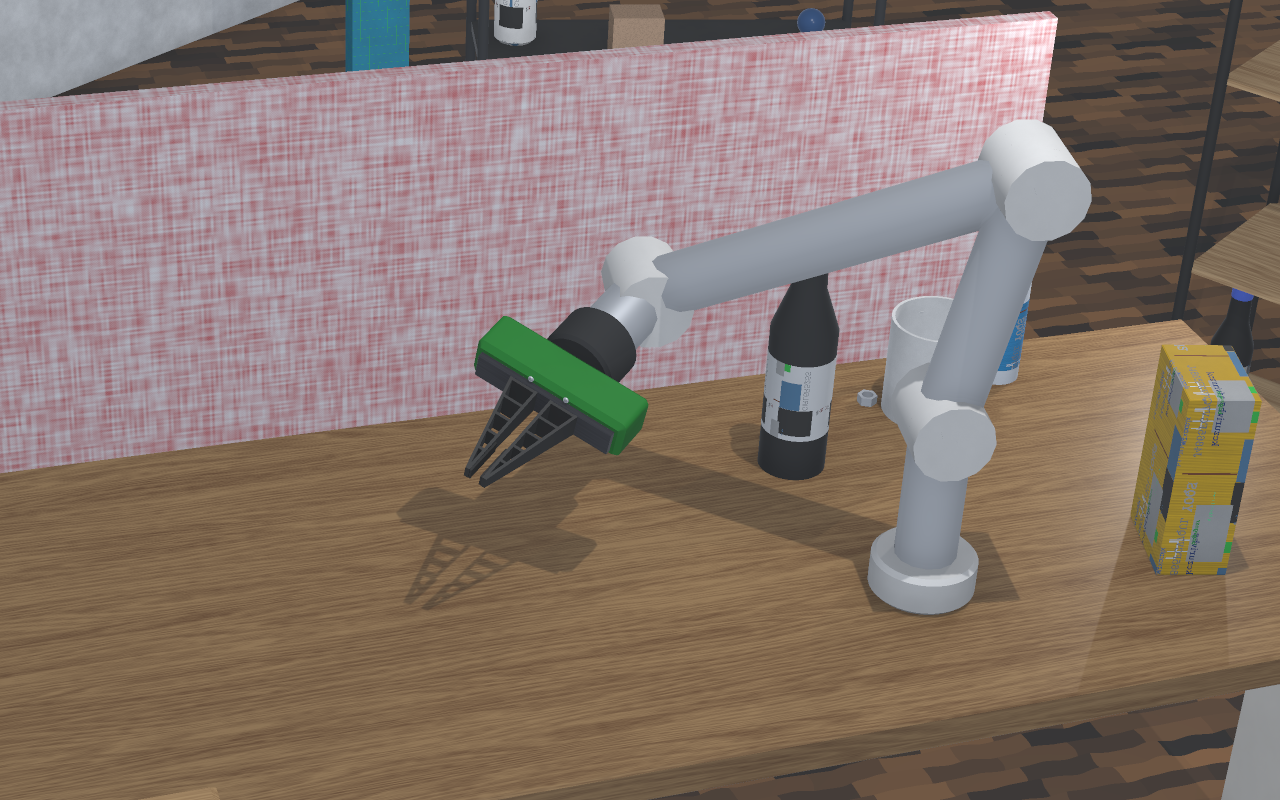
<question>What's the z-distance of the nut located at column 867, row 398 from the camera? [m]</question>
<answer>About 2.39m</answer>
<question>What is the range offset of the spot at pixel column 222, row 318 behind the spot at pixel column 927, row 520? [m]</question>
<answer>About 0.52m</answer>
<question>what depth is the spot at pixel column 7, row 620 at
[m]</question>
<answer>About 2.03m</answer>
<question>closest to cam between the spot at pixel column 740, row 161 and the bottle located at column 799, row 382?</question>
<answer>The bottle located at column 799, row 382</answer>
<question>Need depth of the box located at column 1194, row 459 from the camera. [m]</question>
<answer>About 2.12m</answer>
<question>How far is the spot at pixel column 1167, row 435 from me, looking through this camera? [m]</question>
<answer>About 2.15m</answer>
